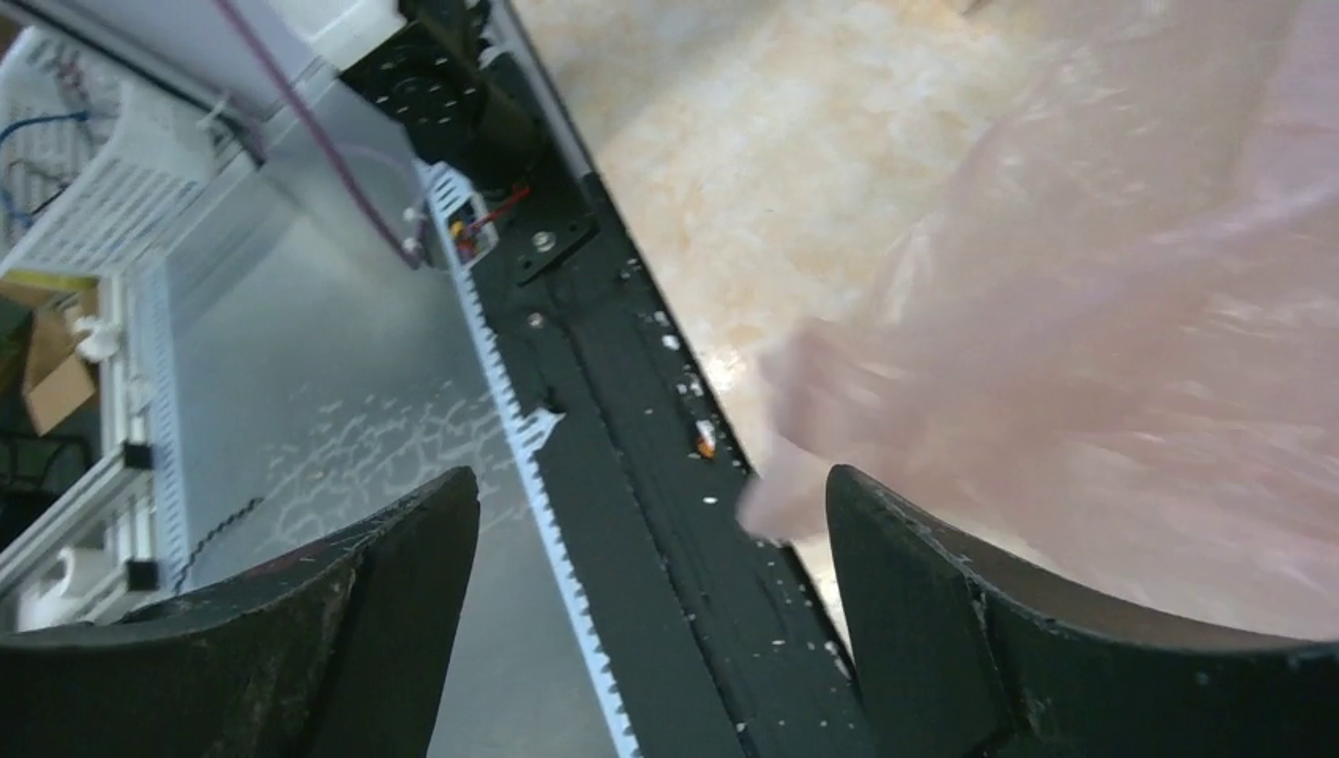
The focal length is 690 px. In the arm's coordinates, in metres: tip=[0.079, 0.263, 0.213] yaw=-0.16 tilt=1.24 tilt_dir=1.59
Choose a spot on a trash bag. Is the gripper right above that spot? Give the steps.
Trash bag: at (1071, 378)
Where the gripper would land: (862, 550)
Offset right in the image ≈ 0.097 m
Offset up in the image ≈ 0.068 m
Image right, in the arm's axes = (cos(yaw), sin(yaw)) = (cos(-0.16), sin(-0.16)) = (0.987, -0.159)
Image up, in the arm's axes = (-sin(yaw), cos(yaw)) = (0.159, 0.987)
Move = offset right × image right + offset up × image up = 0.097 × (0.987, -0.159) + 0.068 × (0.159, 0.987) = (0.107, 0.052) m
Goal = tip + move = (0.079, 0.263) + (0.107, 0.052) = (0.186, 0.315) m
Length of the move = √(0.107² + 0.052²) = 0.119 m
Lined up (within 0.02 m)? 0.119 ≥ 0.02, so no
